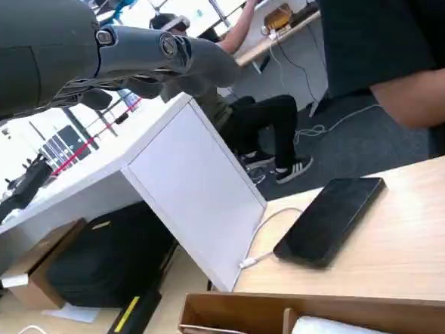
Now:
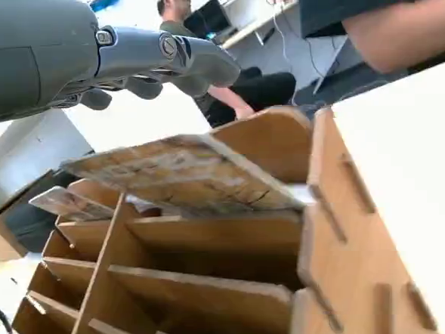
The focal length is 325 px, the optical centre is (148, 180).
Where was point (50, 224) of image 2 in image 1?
[108, 285]
